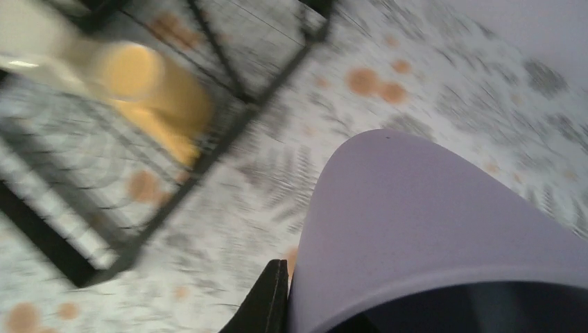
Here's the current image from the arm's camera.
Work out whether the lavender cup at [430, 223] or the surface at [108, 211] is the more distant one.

The more distant is the surface at [108, 211].

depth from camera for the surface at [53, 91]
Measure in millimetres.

Roughly 394 millimetres from the viewpoint.

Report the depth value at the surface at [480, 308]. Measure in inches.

Close to 4.3 inches.

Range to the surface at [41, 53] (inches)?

11.1 inches.

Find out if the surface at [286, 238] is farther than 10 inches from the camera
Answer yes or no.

Yes

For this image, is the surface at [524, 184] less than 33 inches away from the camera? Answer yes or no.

Yes

